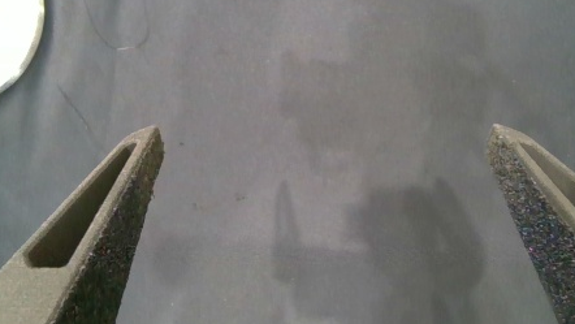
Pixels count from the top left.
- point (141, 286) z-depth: 29.9 centimetres.
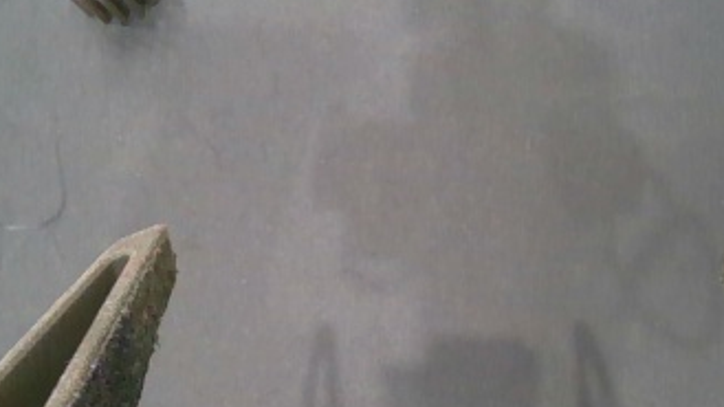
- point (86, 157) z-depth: 31.2 centimetres.
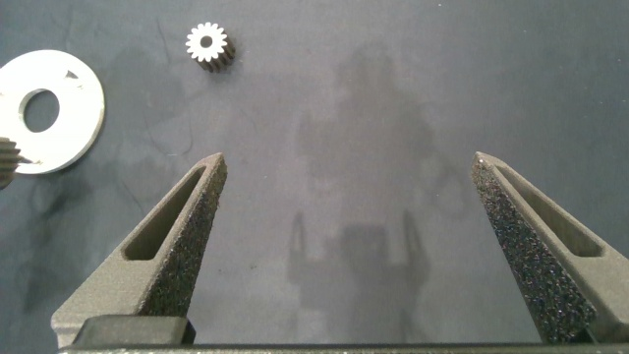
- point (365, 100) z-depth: 32.1 centimetres.
